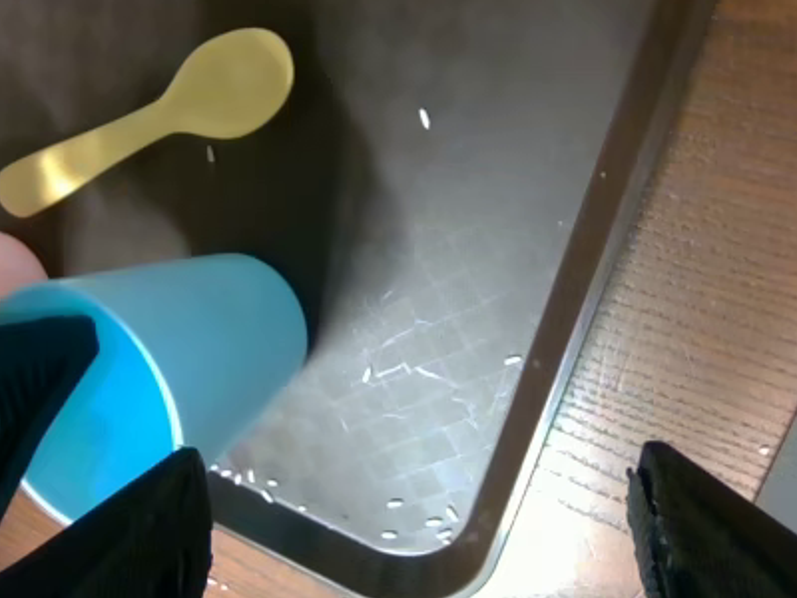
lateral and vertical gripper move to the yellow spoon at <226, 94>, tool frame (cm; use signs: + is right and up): -6.4, 3.2
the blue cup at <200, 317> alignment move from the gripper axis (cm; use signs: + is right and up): -6.4, -2.5
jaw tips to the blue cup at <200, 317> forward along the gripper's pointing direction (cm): 9.9
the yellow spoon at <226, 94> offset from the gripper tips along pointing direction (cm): 15.5
